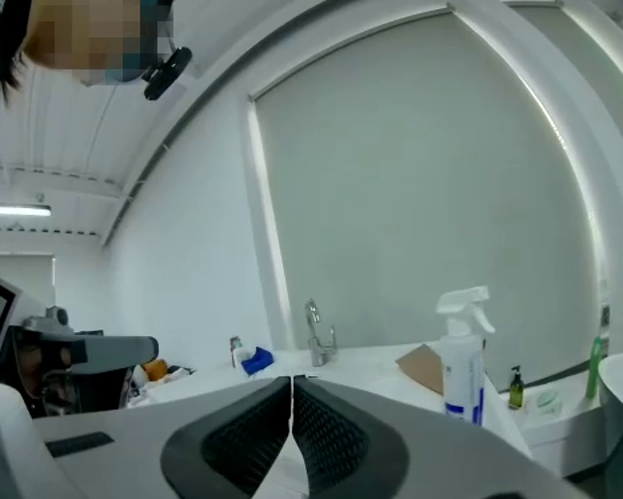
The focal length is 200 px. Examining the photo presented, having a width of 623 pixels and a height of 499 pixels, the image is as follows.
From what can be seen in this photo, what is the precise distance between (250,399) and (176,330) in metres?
1.628

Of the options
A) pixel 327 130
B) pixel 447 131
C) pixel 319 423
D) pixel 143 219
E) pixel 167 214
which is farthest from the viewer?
pixel 143 219

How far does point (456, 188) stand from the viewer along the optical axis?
2.464ft

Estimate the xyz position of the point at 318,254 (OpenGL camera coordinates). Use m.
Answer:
(0.034, -0.023, -0.994)

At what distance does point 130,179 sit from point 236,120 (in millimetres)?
1841

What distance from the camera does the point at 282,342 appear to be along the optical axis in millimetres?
916

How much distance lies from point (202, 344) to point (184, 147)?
1603 millimetres

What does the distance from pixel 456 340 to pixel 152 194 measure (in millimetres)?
2429

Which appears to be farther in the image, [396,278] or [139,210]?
[139,210]

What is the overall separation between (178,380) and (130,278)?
2.062m

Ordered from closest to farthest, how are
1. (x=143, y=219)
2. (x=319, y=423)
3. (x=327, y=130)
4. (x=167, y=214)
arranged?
(x=319, y=423), (x=327, y=130), (x=167, y=214), (x=143, y=219)

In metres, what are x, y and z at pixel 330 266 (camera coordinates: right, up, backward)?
(0.091, -0.080, -0.961)

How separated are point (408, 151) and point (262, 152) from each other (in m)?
0.871

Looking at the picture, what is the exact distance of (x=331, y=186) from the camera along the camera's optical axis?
1.003 m

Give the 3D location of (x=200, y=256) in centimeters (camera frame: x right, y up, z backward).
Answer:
(-69.7, -3.4, -115.2)

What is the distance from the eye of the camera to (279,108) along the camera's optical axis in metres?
1.231

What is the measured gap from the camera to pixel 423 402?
1.113ft

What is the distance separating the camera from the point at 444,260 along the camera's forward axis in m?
0.746

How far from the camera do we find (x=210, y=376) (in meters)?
0.679

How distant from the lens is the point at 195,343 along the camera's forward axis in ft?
3.667

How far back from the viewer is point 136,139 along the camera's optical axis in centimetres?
156.3

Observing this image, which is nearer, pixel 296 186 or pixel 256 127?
pixel 296 186

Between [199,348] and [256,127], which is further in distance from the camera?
[256,127]
